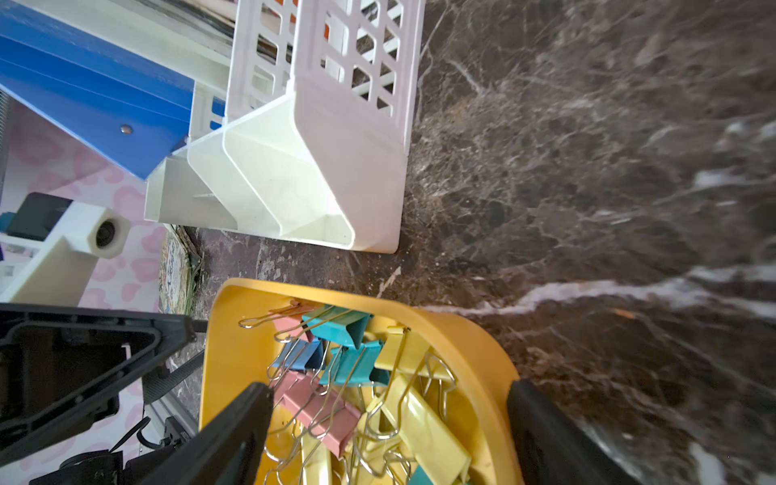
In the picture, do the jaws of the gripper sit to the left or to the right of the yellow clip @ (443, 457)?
left
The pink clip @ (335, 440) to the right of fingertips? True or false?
false
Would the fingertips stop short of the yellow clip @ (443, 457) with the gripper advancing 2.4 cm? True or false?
false
